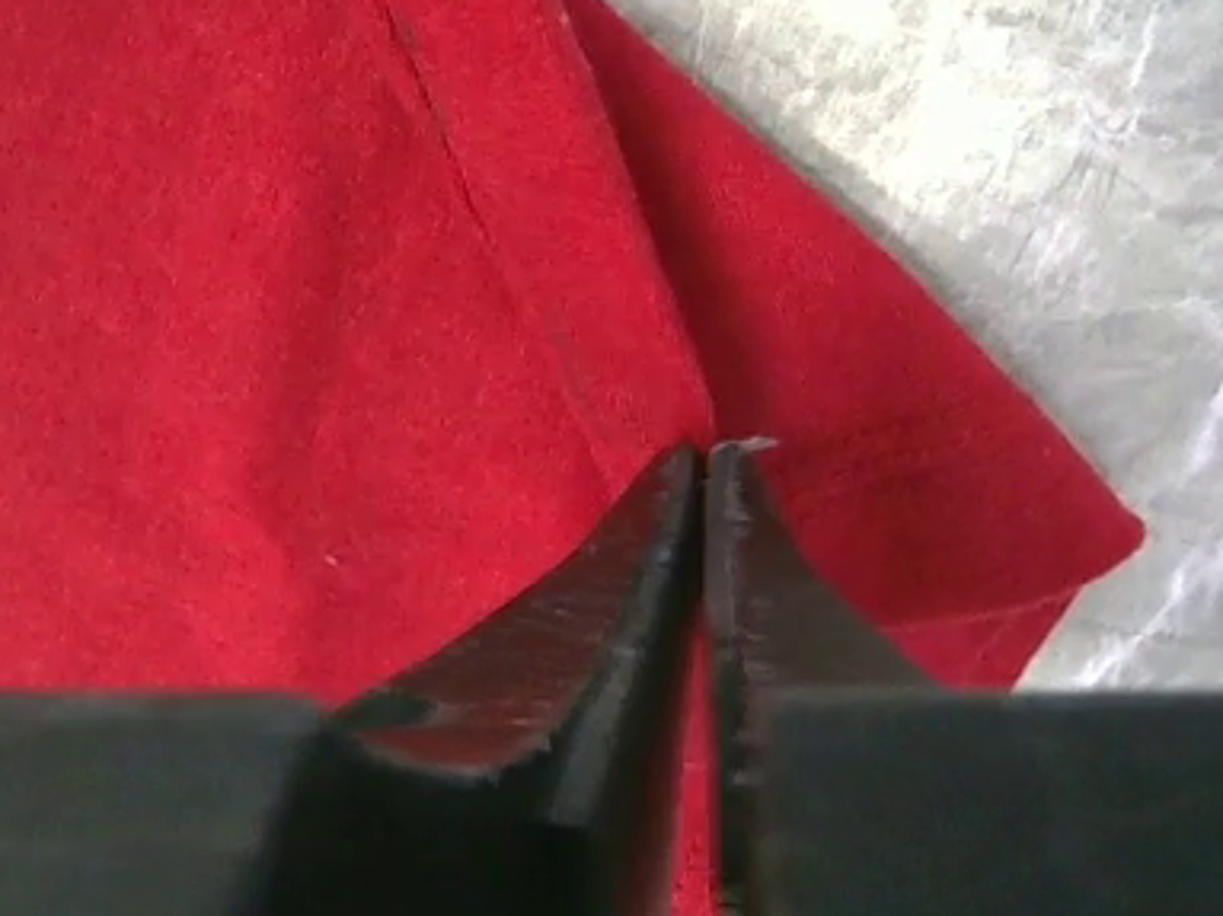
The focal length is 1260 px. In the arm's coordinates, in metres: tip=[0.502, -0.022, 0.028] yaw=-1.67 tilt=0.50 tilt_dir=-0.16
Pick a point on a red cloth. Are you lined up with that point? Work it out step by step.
Red cloth: at (221, 263)
Where the gripper would land: (701, 478)
Error right in the picture ≈ -0.055 m
Error up in the picture ≈ 0.025 m
Picture right, in the arm's axes = (cos(yaw), sin(yaw)) = (cos(-1.67), sin(-1.67)) = (-0.099, -0.995)
Picture up, in the arm's axes = (-sin(yaw), cos(yaw)) = (0.995, -0.099)
Move = error right * picture right + error up * picture up = -0.055 * (-0.099, -0.995) + 0.025 * (0.995, -0.099) = (0.030, 0.052) m
New position = tip + move = (0.502, -0.022) + (0.030, 0.052) = (0.532, 0.030) m
Distance to move = sqrt(0.030^2 + 0.052^2) = 0.060 m
Lined up (within 0.02 m)? 0.060 >= 0.02, so no
